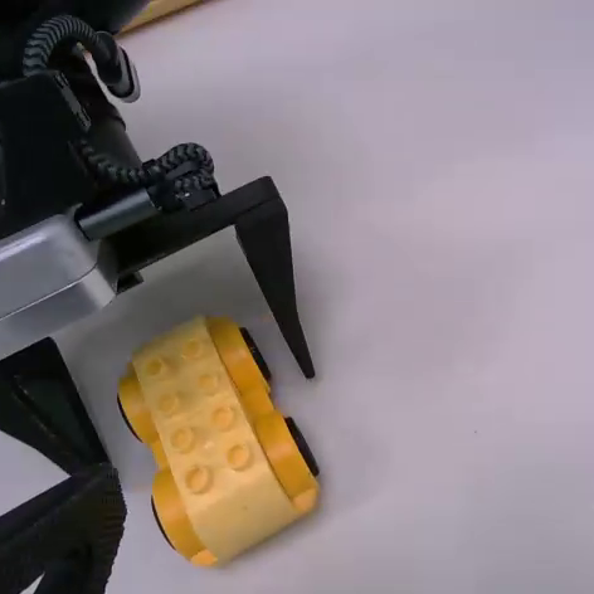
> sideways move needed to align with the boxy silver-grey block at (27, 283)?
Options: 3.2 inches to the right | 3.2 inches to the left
3.2 inches to the left
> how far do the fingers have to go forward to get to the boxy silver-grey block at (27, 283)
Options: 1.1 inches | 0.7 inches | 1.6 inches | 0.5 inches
1.6 inches
